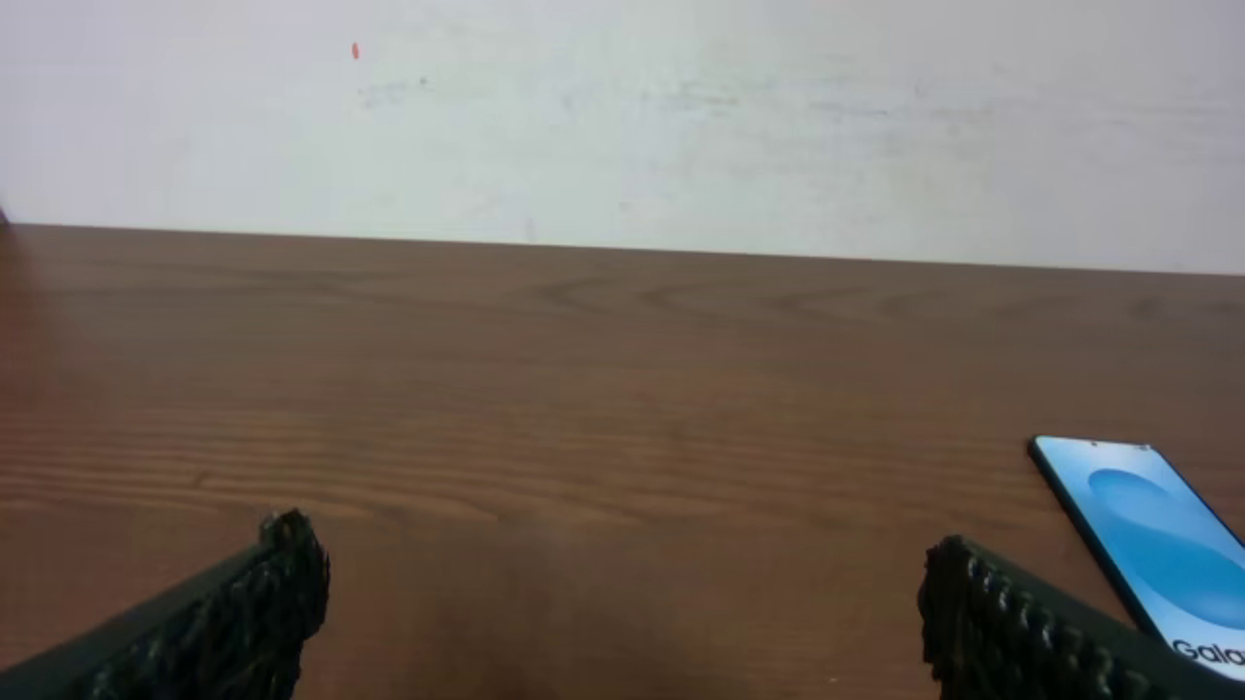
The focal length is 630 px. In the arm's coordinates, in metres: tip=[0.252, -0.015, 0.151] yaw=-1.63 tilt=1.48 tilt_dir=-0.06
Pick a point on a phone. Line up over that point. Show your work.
Phone: pixel (1170, 553)
Going straight down, the gripper lands: below the picture
Gap right in the picture ≈ 0.278 m
Gap up in the picture ≈ 0.149 m
Picture right, in the arm's axes = (cos(yaw), sin(yaw)) = (cos(-1.63), sin(-1.63)) = (-0.059, -0.998)
Picture up, in the arm's axes = (-sin(yaw), cos(yaw)) = (0.998, -0.059)
Move = gap right · picture right + gap up · picture up = 0.278 · (-0.059, -0.998) + 0.149 · (0.998, -0.059) = (0.132, -0.286) m
Target = tip + move = (0.252, -0.015) + (0.132, -0.286) = (0.384, -0.301) m
Distance to move = √(0.132² + (-0.286)²) = 0.315 m
Lined up before the move (within 0.02 m)? 0.315 ≥ 0.02, so no
